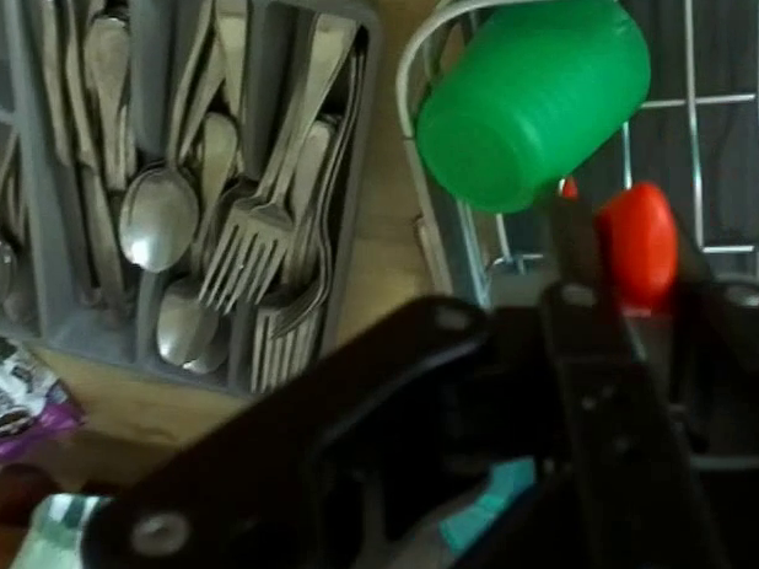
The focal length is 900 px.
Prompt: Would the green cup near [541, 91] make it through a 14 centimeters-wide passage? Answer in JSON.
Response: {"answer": true}

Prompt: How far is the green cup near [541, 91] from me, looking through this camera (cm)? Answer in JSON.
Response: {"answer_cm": 33.6}

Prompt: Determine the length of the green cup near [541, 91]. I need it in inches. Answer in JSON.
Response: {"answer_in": 4.1}

